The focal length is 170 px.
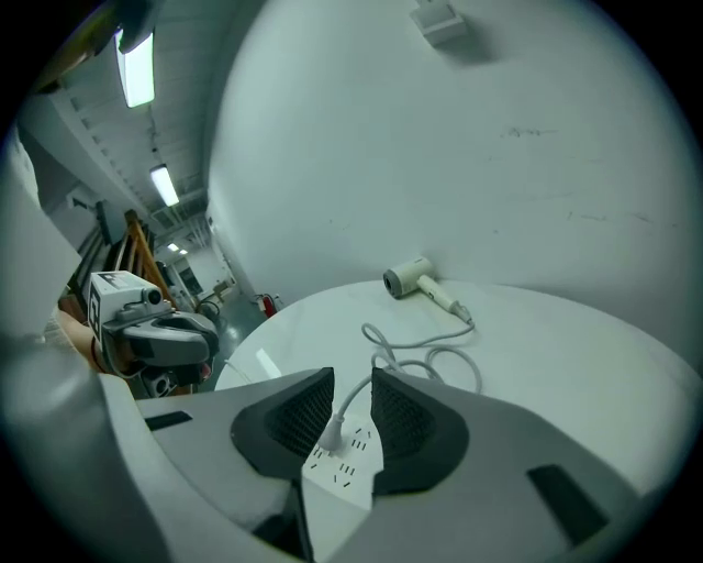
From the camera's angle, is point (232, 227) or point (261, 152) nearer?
point (261, 152)

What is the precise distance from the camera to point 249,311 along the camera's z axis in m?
2.489

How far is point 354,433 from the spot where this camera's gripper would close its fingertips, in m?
0.151

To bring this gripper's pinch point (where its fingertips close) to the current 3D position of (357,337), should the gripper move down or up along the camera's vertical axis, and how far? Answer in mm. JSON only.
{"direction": "down", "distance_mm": 56}

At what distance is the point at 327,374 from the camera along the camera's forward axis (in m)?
0.095

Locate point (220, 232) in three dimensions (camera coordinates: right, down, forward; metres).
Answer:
(-2.207, -0.863, 2.279)

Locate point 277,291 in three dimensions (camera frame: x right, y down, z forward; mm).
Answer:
(-699, 76, 1475)

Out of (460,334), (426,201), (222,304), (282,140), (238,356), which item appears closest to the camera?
(460,334)

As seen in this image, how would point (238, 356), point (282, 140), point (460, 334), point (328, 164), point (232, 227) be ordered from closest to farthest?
point (460, 334) < point (238, 356) < point (328, 164) < point (282, 140) < point (232, 227)

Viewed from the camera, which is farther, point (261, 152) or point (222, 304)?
point (222, 304)

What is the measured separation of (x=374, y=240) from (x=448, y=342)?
358mm

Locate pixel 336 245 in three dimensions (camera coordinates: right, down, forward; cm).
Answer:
(-5.8, -14.7, 62.5)

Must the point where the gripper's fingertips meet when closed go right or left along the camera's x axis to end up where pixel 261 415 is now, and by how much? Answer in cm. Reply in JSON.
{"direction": "left", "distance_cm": 2.7}

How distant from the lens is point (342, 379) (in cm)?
24.7

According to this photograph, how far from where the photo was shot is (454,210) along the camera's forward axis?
0.309 meters

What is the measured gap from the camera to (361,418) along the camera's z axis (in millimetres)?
183

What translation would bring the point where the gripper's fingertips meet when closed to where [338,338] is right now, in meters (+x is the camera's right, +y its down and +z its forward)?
(-0.020, 0.063, 0.236)

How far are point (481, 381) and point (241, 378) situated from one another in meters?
0.455

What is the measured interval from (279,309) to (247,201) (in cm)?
112.0

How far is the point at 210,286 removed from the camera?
3484 millimetres

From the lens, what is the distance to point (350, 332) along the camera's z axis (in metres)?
0.346

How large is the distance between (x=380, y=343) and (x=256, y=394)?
0.258 m

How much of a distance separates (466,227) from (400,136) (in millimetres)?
250

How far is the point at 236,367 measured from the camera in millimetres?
340

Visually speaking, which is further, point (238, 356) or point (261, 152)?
point (261, 152)

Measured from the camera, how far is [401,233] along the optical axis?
427 millimetres

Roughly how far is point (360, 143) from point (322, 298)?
0.468m
